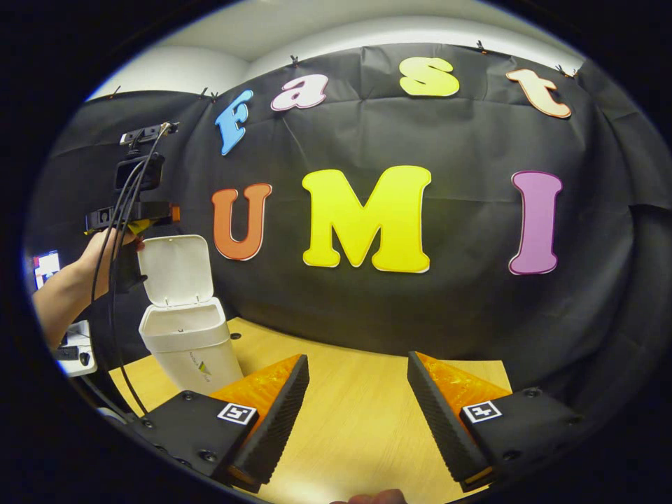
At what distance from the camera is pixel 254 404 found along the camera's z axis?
0.08m

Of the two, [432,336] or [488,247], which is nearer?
[488,247]

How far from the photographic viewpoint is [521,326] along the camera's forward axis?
43.2 cm

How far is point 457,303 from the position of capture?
1.645 ft

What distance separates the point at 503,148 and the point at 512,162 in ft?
0.17

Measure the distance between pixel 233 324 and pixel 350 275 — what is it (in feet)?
2.00

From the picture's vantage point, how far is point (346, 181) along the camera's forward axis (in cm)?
56.2

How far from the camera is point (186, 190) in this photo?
74.5 cm

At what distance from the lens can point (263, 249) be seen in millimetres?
715

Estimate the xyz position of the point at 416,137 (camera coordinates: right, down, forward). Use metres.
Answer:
(0.201, -0.342, 0.487)

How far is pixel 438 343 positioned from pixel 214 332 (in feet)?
1.93

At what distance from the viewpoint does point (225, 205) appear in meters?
0.73

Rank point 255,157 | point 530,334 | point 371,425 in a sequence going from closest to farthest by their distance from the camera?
1. point 371,425
2. point 530,334
3. point 255,157

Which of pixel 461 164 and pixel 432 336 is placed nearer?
pixel 461 164

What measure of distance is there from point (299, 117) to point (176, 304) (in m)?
0.75

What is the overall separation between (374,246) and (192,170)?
80.2cm

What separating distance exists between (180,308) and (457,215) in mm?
744

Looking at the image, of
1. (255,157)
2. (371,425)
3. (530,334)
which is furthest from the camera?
(255,157)

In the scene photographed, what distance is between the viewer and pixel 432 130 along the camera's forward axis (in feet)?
1.54

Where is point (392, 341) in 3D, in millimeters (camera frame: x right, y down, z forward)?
(168, 313, 622)

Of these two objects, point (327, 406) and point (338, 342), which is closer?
point (327, 406)

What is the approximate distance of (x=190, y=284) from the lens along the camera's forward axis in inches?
20.36

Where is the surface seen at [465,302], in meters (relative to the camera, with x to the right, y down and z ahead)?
(0.328, 0.145, 0.492)
